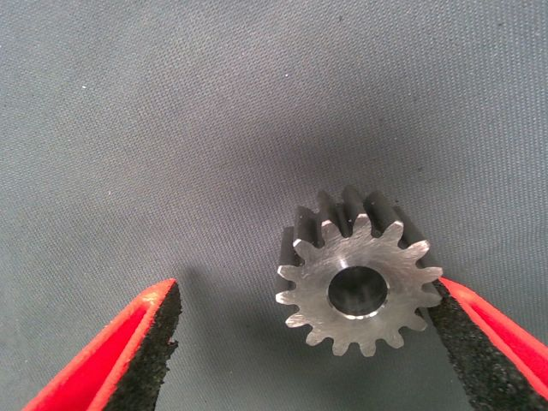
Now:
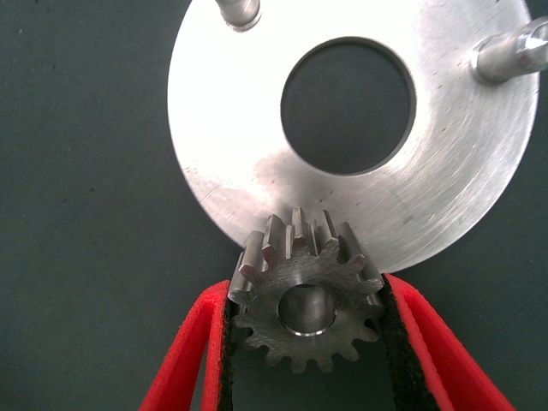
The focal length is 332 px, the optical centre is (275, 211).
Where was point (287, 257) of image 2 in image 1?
moved
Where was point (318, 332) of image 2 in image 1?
moved
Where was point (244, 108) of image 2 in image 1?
out of view
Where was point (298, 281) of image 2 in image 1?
moved
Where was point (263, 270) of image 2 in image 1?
moved
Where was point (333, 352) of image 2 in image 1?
on the gripper
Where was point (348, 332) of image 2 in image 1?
on the gripper
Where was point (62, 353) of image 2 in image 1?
out of view
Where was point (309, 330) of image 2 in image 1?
moved
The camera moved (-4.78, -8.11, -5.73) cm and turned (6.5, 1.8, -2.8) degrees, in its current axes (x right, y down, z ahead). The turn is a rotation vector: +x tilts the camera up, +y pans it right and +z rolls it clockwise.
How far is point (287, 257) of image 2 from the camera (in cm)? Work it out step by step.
Same point in image 1: it moved, so can't triangulate
Depth by eye ≈ 8.2 cm
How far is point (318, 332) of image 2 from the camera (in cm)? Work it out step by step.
Same point in image 1: it moved, so can't triangulate
Depth by eye ≈ 8.9 cm
